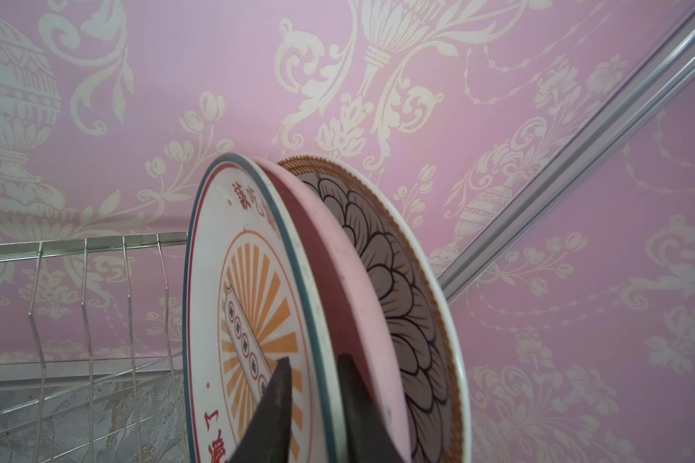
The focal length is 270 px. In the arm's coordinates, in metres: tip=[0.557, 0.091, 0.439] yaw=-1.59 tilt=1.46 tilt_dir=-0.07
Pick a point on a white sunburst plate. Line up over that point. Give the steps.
White sunburst plate: pixel (251, 298)
Where the gripper would land: (310, 371)
Error right in the image ≈ -0.021 m
Error up in the image ≈ 0.059 m
Image right, in the arm's axes = (cos(yaw), sin(yaw)) = (cos(-1.59), sin(-1.59)) = (-0.019, -1.000)
Image up, in the arm's axes = (-sin(yaw), cos(yaw)) = (1.000, -0.019)
Move = error right · image right + error up · image up = -0.021 · (-0.019, -1.000) + 0.059 · (1.000, -0.019) = (0.059, 0.020) m
Goal = tip + move = (0.557, 0.091) + (0.059, 0.020) = (0.616, 0.111) m
Distance to move = √(0.059² + 0.020²) = 0.062 m
Lined up before the move (within 0.02 m)? 0.062 ≥ 0.02, so no
